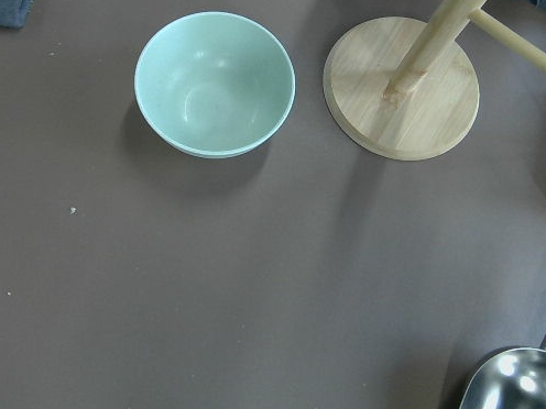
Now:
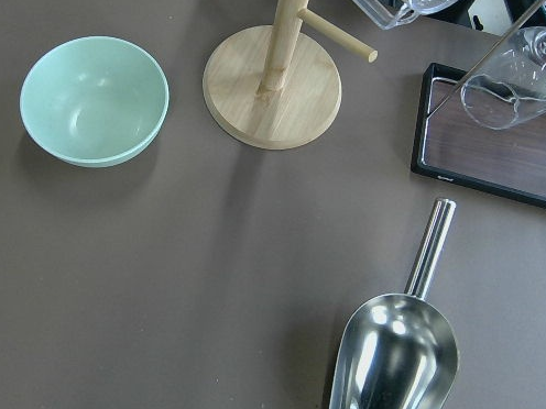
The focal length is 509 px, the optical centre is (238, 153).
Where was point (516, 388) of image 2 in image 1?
out of view
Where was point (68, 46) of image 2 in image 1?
[190, 20]
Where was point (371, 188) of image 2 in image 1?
[503, 217]
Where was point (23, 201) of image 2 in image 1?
[123, 183]
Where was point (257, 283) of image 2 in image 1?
[366, 307]
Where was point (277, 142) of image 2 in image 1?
[403, 152]
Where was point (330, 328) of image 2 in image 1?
[444, 369]
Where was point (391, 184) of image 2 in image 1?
[526, 215]
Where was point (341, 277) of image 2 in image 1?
[461, 314]
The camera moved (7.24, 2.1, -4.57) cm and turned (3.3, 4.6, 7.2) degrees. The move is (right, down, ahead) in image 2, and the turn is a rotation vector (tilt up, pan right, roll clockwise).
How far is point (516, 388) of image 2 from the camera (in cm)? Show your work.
In image 1: out of view, so can't triangulate
Depth by eye ~ 45.0 cm
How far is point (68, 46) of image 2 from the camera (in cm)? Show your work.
In image 1: (190, 20)
Lens distortion: small
With the camera's turn undone = (190, 20) rotated by (-3.3, -4.6, -7.2) degrees = (135, 59)
Disparity in x = 135 - 68 = 67 px
Pixels from centre = 135 - 238 = -103 px
Depth = (focal length * move right - pixels from centre * move ahead) / disparity = (509 * 7.24 - (-103) * (-4.57)) / 67 = (3685.16 - 470.71) / 67 = 3214.45 / 67 = 48.0 cm
